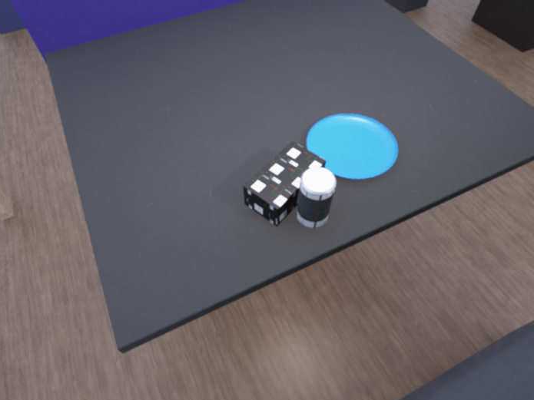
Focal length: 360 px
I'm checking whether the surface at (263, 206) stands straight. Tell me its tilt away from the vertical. Around 0 degrees.
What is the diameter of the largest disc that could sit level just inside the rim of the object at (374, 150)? Around 0.210m.
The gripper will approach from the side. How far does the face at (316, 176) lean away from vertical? Around 90 degrees.
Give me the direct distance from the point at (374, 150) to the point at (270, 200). Around 0.320m.
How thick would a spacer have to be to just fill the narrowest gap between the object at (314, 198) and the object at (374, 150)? Around 0.080m.
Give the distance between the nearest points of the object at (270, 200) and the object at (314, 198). Around 0.006m.
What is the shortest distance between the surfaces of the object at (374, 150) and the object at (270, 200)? Around 0.014m.
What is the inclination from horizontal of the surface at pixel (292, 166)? Around 0 degrees.
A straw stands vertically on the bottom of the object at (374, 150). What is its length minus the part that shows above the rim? Around 0.012m.
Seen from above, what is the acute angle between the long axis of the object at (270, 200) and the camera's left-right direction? Around 50 degrees.
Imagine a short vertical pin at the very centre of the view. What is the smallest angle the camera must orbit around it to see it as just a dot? Around 36 degrees.
